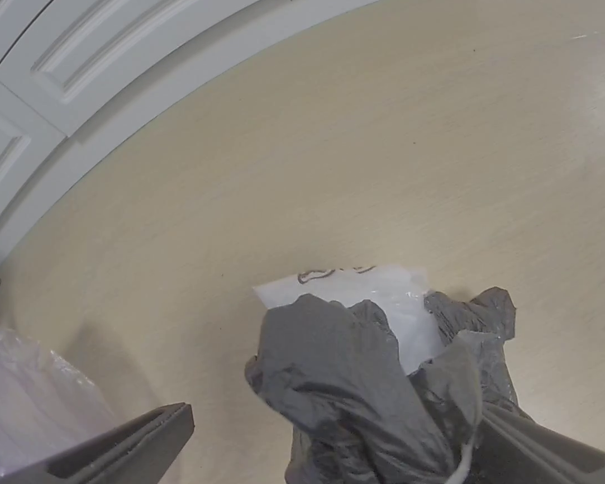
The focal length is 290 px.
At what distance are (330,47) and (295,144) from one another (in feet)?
0.641

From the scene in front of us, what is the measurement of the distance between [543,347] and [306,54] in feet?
1.481

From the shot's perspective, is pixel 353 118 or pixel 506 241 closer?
pixel 506 241

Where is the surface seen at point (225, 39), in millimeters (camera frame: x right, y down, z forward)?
(-125, -323, 407)

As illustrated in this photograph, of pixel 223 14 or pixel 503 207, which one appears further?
pixel 223 14

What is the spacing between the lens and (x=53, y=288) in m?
0.401

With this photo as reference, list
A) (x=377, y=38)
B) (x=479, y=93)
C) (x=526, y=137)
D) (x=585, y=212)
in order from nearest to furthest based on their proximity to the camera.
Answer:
(x=585, y=212) < (x=526, y=137) < (x=479, y=93) < (x=377, y=38)

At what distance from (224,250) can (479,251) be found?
22.6 centimetres

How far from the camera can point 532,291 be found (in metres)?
0.167

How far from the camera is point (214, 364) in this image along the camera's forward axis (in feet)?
0.765

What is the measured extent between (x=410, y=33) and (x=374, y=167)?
247 millimetres

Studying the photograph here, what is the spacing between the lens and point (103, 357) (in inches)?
11.46

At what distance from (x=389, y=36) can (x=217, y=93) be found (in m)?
0.270

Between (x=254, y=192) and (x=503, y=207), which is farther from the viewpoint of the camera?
(x=254, y=192)

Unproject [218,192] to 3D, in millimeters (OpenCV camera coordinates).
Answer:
(-95, -57, 323)

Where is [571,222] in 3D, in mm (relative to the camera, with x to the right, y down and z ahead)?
(209, -19, 173)

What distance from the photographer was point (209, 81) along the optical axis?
0.463 m

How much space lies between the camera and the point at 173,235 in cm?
32.2

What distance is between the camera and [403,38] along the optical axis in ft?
1.108

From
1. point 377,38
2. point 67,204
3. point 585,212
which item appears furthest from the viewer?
point 67,204

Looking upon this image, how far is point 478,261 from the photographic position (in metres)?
0.191

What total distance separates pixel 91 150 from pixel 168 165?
0.803ft

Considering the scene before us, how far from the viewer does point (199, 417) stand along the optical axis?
0.712 ft
